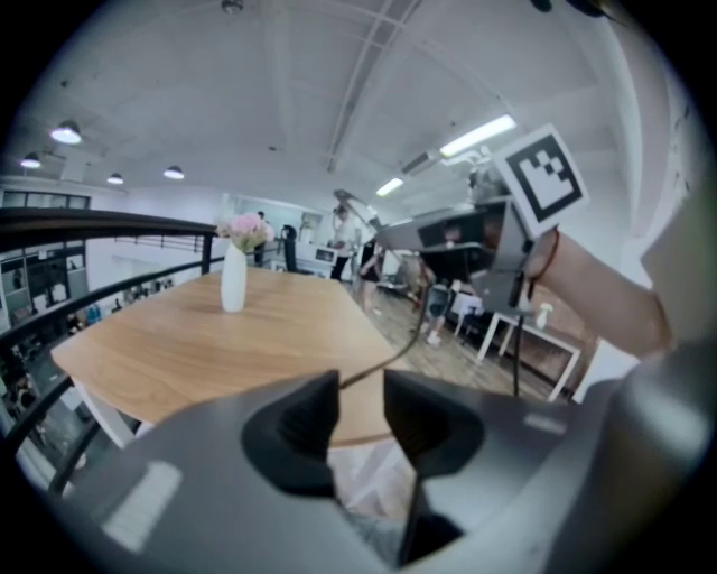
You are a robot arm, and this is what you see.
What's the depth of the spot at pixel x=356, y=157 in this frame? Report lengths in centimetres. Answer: about 364.2cm
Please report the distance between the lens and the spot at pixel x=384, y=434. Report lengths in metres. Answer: about 0.201m
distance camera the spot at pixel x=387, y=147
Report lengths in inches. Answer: about 119.3in
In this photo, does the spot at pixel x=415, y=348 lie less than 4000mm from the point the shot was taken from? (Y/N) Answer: Y
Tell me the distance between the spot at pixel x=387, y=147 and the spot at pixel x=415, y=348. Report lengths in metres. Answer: about 3.960m
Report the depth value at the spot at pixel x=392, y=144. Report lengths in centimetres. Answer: about 287.9cm
